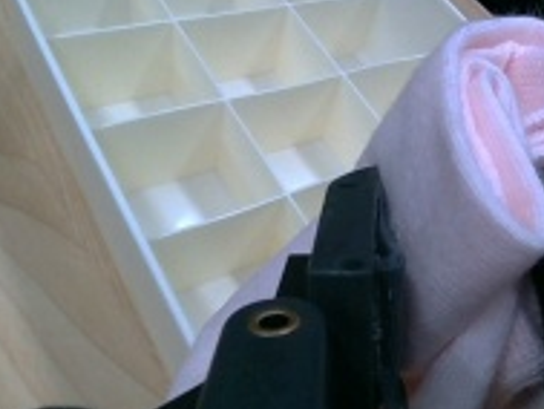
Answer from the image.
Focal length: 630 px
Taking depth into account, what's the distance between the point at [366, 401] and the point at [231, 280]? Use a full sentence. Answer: Measured in 3D, the distance from the point at [366, 401] to the point at [231, 280] is 216 mm.
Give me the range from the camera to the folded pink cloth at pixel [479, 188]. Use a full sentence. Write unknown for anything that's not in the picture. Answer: From the lens, the folded pink cloth at pixel [479, 188] is about 75 mm away.
